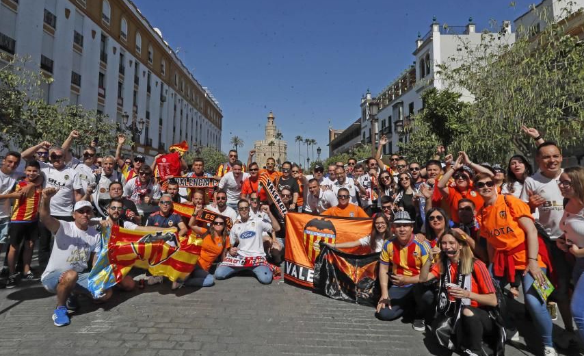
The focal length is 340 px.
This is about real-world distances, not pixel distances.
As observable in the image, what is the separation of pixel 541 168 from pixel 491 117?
8477mm

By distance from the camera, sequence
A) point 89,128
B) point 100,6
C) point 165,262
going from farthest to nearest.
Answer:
point 100,6, point 89,128, point 165,262

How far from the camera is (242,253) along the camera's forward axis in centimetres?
618

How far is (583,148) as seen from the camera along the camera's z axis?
1806 centimetres

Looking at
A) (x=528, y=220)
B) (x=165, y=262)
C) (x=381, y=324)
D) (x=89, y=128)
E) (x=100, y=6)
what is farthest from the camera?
(x=100, y=6)

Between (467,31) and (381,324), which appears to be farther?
(467,31)

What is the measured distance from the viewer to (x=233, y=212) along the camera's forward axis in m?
6.86

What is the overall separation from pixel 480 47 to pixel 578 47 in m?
2.91

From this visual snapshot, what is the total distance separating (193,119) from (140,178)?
53.2 m

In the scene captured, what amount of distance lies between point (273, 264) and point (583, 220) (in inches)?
205

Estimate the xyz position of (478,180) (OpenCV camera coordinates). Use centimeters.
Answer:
(223, 3, 406)

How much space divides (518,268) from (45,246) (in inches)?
310

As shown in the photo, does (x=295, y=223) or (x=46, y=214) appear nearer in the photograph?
(x=46, y=214)

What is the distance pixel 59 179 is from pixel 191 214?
7.79 ft

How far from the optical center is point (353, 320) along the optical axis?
4.29 meters

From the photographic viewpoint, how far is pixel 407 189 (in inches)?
261

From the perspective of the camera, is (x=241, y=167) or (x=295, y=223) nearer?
(x=295, y=223)

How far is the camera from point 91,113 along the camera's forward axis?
1920 centimetres

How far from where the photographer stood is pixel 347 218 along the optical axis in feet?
20.3

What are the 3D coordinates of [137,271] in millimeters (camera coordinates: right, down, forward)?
(-2893, 1753, 6215)

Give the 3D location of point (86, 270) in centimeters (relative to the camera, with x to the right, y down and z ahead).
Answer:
(-292, 131, 469)

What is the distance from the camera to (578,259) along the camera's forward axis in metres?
3.22

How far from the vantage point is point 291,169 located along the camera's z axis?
8460 mm
